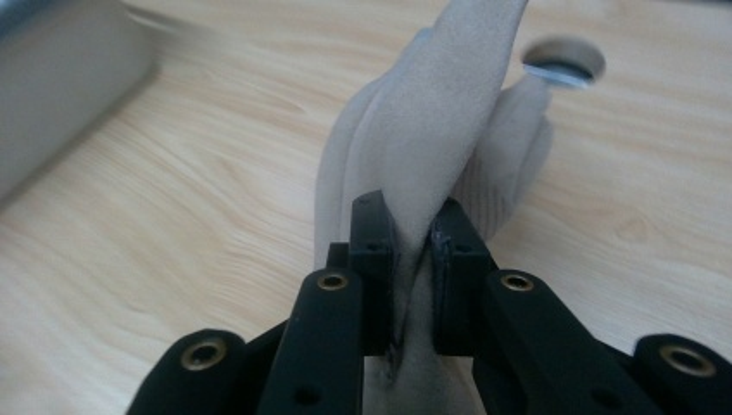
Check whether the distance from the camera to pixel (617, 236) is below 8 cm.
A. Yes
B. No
B.
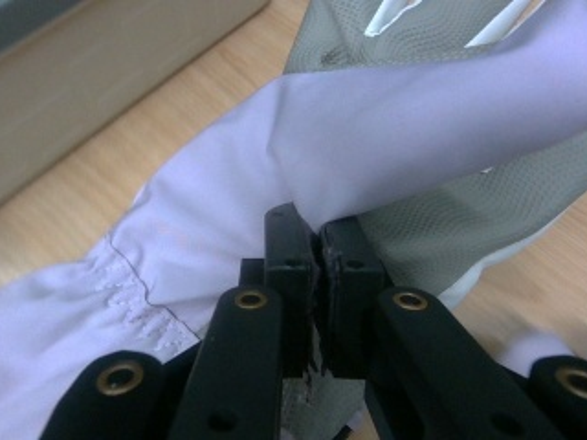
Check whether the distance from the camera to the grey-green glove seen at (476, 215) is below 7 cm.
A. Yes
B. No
B.
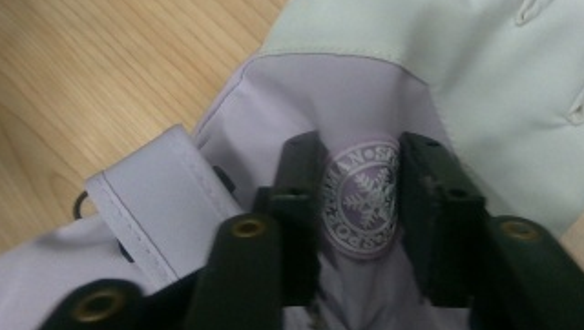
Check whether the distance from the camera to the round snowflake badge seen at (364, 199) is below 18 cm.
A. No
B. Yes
B.
